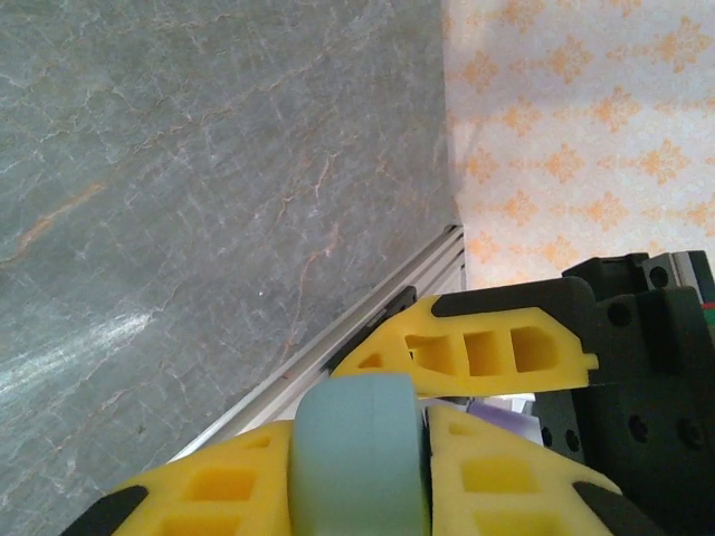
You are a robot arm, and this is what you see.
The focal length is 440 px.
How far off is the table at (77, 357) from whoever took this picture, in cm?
around 24.7 centimeters
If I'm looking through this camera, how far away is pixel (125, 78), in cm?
around 25.2 centimeters
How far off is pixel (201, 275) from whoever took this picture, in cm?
around 31.3 centimeters
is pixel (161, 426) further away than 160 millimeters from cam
yes
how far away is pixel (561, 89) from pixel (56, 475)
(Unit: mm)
around 697 millimeters
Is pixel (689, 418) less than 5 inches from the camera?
yes
